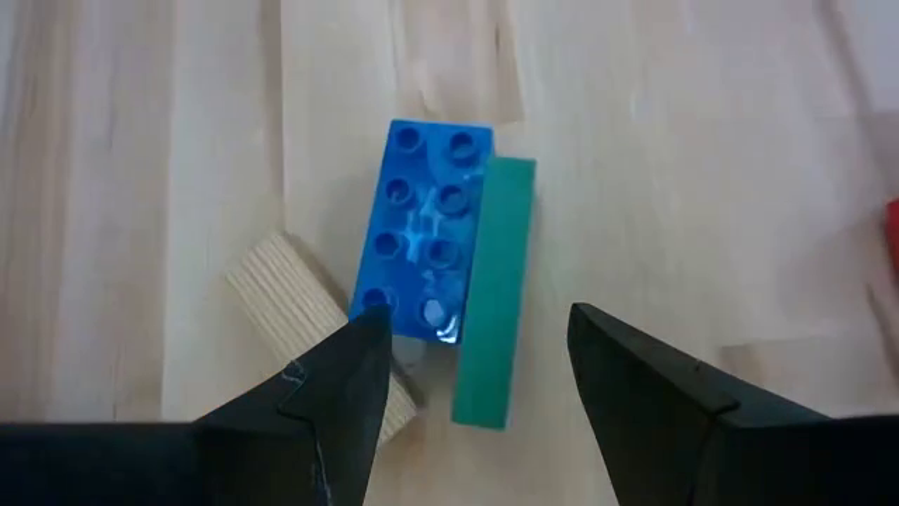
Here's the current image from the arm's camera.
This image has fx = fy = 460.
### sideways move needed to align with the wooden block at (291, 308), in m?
left: 0.058

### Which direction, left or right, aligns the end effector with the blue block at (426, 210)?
left

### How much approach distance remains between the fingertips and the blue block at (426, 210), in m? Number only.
0.024

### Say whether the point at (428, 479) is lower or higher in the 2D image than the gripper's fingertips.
lower

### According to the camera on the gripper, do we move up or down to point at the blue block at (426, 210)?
up

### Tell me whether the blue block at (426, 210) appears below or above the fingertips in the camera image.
above

